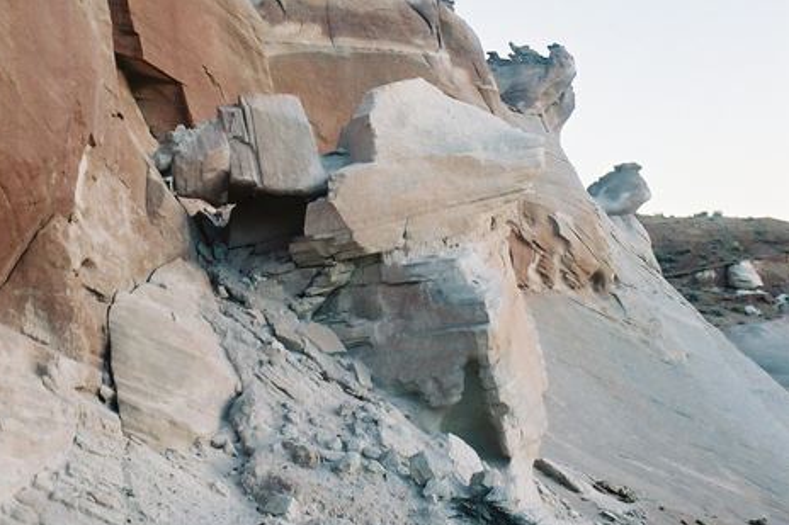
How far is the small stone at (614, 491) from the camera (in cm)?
762.3
